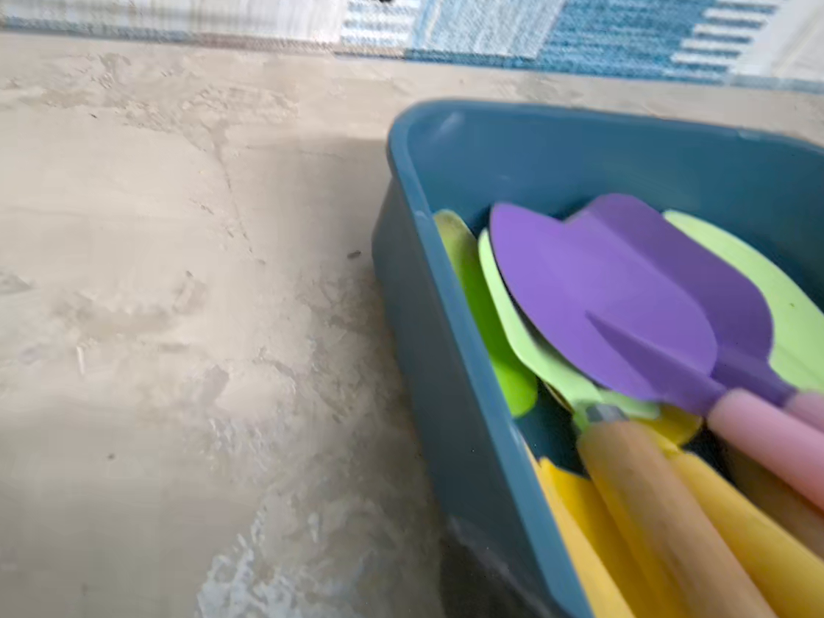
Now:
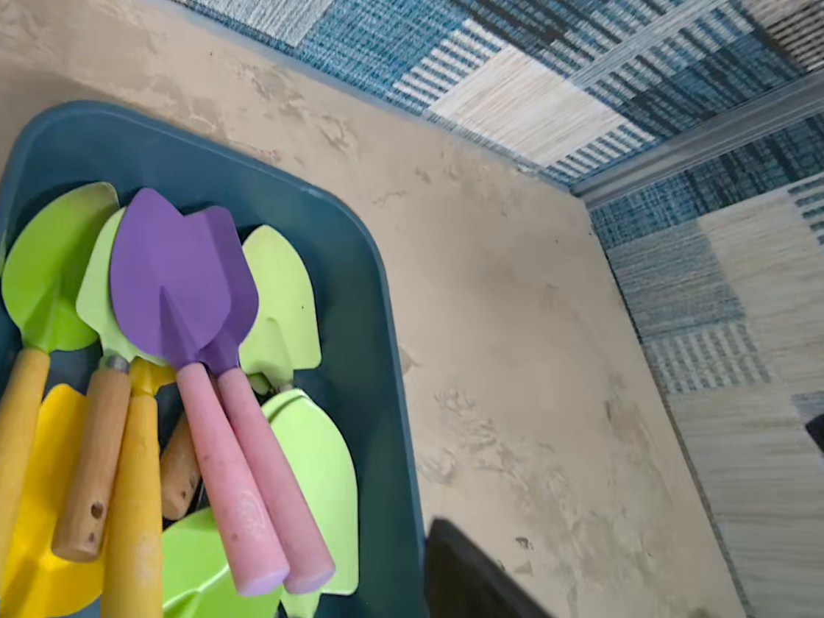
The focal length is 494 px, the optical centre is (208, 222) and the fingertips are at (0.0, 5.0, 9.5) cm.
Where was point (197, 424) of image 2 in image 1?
out of view
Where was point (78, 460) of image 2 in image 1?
[669, 567]
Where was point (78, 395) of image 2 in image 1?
[571, 474]
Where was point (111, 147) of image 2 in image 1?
[462, 153]
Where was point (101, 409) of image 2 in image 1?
[640, 483]
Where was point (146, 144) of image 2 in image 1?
[502, 138]
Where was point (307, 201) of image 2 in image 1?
[743, 149]
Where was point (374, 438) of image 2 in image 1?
out of view
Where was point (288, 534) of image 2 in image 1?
out of view
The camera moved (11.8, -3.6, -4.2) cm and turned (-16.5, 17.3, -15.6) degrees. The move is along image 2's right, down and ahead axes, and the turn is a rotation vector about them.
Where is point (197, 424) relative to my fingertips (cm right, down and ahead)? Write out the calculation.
Match in image 1: out of view, so can't triangulate
Depth by eye ~ 26.8 cm
Right of the camera ~ -0.6 cm
Down from the camera ~ 10.3 cm
From the fingertips = (right, down, depth) - fingertips = (-0.6, 10.3, 26.8) - (0.0, 5.0, 9.5) = (-0.6, 5.3, 17.3) cm
Would the fingertips close on that exact spot? no
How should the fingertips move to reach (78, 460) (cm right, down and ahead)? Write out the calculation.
Match in image 1: (669, 567)
Lens distortion: small
Without the rotation = (669, 567) rotated by (16.5, -17.3, 15.6) degrees = (349, 412)
Parallax in x = 349 - 78 = 271 px
Pixels from centre = 349 - 208 = 141 px
Depth = (focal length * move right - pixels from centre * move ahead) / parallax = (494 * 11.8 - 141 * (-4.2)) / 271 = (5829.2 - (-592.2)) / 271 = 6421.4 / 271 = 23.7 cm
Right of the camera ~ -6.2 cm
Down from the camera ~ 10.7 cm
From the fingertips = (right, down, depth) - fingertips = (-6.2, 10.7, 23.7) - (0.0, 5.0, 9.5) = (-6.2, 5.7, 14.2) cm
Would the fingertips close on that exact spot? no
